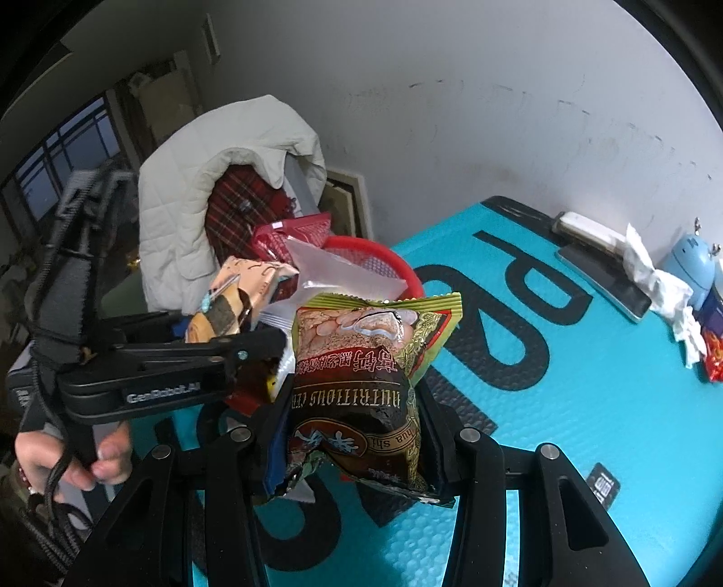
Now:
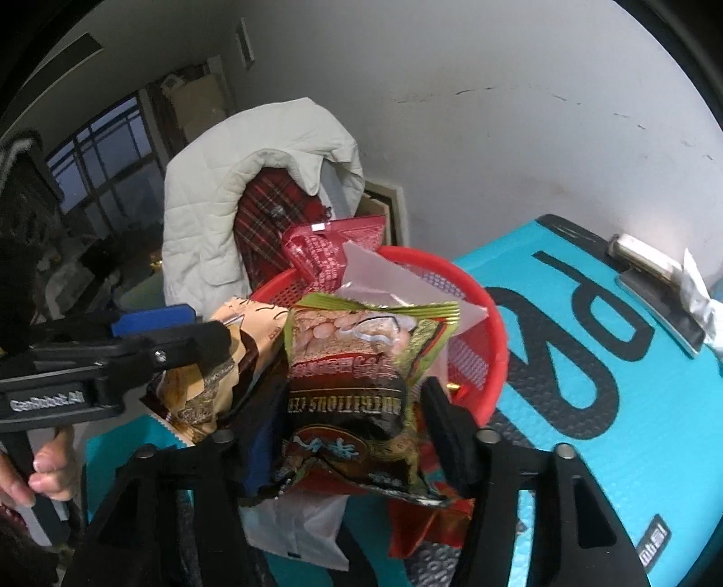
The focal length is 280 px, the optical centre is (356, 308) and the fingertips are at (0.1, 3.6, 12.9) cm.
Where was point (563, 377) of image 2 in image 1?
[492, 338]
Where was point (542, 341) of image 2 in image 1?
[474, 308]
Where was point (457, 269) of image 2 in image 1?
[393, 254]
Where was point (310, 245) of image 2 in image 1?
[273, 241]
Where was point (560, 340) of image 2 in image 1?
[491, 307]
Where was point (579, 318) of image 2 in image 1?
[511, 287]
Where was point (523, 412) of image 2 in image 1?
[453, 368]
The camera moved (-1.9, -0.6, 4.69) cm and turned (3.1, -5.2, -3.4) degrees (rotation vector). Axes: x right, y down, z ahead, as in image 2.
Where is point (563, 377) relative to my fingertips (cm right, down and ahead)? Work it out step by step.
Same point in image 1: (492, 338)
Lens distortion: too large to triangulate
Depth by eye ≈ 16.2 cm
Right of the camera ≈ 15.5 cm
Down from the camera ≈ 5.2 cm
Offset = (right, down, depth) - fingertips = (15.5, 5.2, 16.2) - (0.1, 3.6, 12.9) = (15.4, 1.6, 3.3) cm
Would the fingertips close on that exact spot? no
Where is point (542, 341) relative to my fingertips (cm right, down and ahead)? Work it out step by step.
Same point in image 1: (474, 308)
Lens distortion: too large to triangulate
Depth by eye ≈ 19.0 cm
Right of the camera ≈ 15.2 cm
Down from the camera ≈ 2.7 cm
Offset = (right, down, depth) - fingertips = (15.2, 2.7, 19.0) - (0.1, 3.6, 12.9) = (15.1, -0.9, 6.1) cm
Would the fingertips close on that exact spot? no
